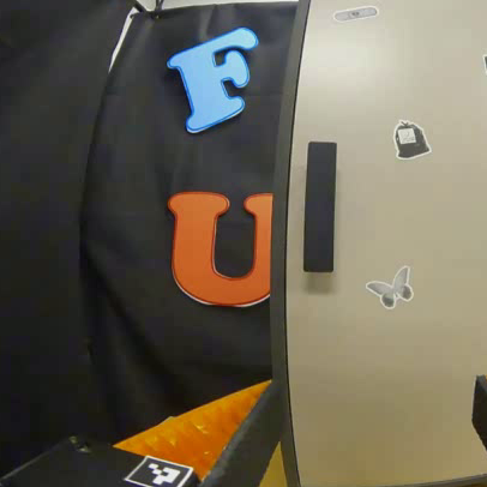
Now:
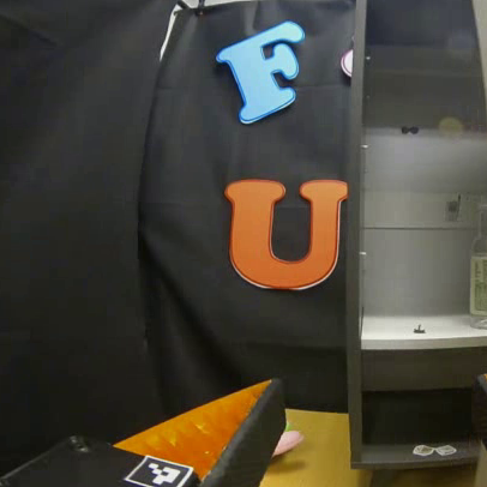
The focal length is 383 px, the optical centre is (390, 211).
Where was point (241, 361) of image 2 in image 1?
[184, 379]
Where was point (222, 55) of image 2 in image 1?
[173, 61]
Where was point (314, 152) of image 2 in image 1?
[260, 165]
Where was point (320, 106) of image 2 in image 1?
[269, 116]
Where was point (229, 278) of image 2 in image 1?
[172, 294]
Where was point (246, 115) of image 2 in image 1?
[193, 124]
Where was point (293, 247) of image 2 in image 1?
[236, 263]
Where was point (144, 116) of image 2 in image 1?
[92, 122]
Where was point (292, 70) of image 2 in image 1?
[242, 78]
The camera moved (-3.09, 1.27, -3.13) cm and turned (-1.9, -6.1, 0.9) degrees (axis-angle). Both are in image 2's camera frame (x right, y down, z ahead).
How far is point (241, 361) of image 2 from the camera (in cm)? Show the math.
Match in image 1: (184, 379)
Lens distortion: too large to triangulate
Depth ≈ 82.0 cm
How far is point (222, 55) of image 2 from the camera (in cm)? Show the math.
Match in image 1: (173, 61)
Lens distortion: too large to triangulate
Depth ≈ 94.2 cm
